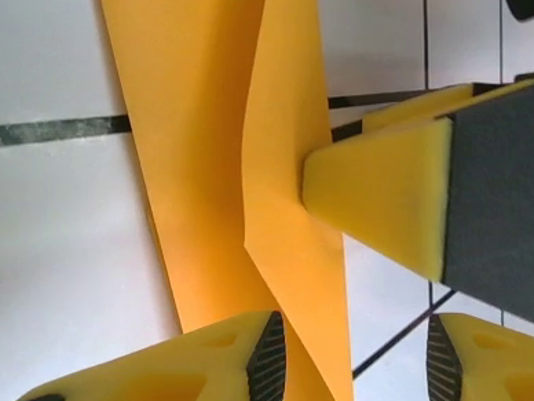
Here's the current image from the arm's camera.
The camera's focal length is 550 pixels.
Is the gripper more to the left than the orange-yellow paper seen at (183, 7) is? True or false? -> false
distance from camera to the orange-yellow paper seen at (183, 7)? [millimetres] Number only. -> 131
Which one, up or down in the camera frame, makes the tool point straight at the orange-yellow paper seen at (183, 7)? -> up
